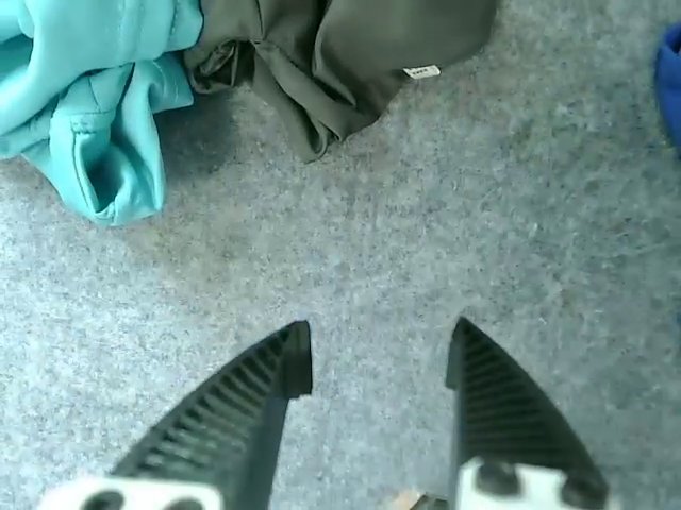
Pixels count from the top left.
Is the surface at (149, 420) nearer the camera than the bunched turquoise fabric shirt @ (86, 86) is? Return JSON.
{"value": false}

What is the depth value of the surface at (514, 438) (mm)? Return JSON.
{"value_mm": 86}

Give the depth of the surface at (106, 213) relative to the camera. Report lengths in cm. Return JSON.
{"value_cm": 19.7}

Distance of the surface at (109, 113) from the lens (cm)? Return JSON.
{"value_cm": 20.0}

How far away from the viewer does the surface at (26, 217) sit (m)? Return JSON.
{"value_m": 0.275}

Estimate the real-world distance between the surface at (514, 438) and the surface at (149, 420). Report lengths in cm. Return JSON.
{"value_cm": 24.6}

